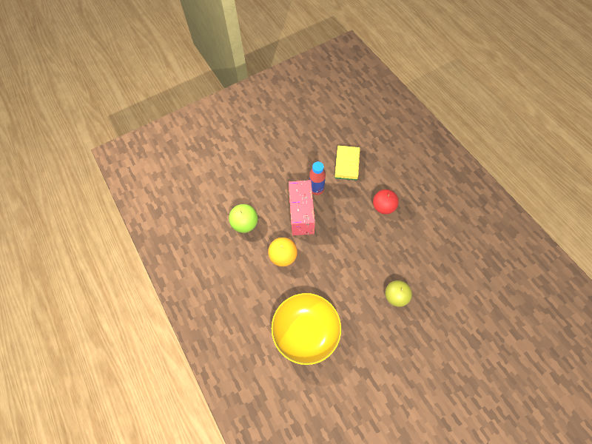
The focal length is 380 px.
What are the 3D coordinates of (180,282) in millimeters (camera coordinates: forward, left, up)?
(1033, 309, -162)

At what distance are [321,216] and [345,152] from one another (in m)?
0.216

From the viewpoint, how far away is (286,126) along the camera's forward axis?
123.9 cm

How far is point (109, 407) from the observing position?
5.445ft

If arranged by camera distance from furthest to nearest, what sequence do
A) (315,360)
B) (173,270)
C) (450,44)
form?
(450,44)
(173,270)
(315,360)

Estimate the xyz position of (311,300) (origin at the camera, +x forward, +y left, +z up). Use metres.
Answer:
(0.978, -0.041, -0.199)

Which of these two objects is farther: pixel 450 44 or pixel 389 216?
pixel 450 44

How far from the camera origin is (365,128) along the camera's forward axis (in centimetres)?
123.1

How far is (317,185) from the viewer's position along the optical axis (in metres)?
1.081

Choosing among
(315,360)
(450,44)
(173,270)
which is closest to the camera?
(315,360)

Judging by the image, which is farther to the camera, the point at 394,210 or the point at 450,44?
the point at 450,44

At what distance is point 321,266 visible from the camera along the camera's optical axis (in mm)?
1044

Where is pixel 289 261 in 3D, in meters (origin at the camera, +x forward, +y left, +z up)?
(1.000, 0.016, -0.103)

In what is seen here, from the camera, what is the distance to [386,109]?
126.0 centimetres

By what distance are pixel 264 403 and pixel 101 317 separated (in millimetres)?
1247

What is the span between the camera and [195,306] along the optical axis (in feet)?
3.296

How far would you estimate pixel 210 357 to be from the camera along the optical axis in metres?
0.952

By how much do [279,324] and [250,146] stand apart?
56.4cm

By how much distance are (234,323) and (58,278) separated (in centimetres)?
137.0

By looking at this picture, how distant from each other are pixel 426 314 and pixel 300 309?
323 mm

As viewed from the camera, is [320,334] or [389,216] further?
[389,216]

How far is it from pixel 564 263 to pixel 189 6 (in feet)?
7.113

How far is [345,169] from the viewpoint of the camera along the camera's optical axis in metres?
1.140
